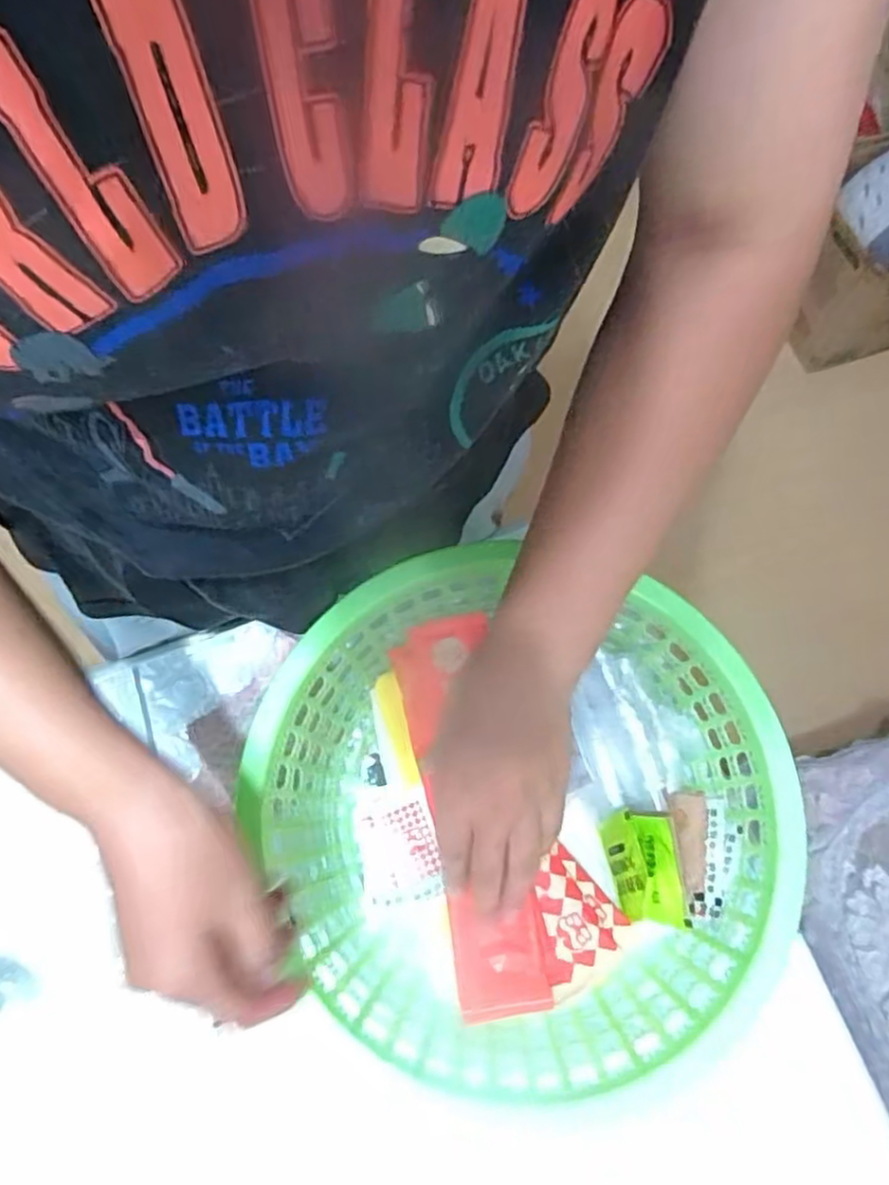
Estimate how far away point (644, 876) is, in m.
0.432
